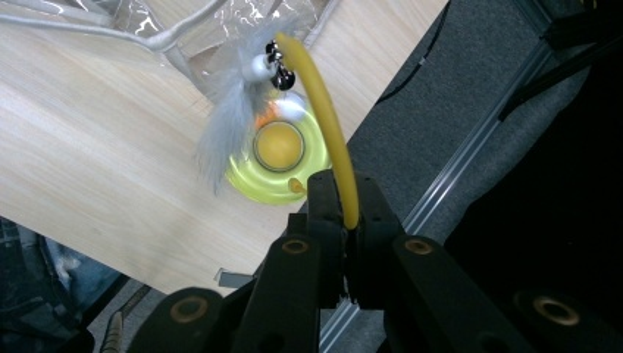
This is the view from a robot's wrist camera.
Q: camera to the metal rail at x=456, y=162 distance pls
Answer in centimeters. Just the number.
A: 123.2
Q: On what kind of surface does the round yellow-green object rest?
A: A light wood-grain tabletop
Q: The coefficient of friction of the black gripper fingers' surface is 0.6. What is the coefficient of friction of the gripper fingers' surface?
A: 0.6
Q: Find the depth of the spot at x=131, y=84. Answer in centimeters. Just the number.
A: 36.1
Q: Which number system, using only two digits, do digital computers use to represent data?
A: The binary system
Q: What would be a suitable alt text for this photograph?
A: A black gripper holds a curved yellow strip with grey feathery material near its far end, above a pale wooden table.
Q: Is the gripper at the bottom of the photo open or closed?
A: The gripper appears to be closed, with its fingers together around the end of a yellow strip.
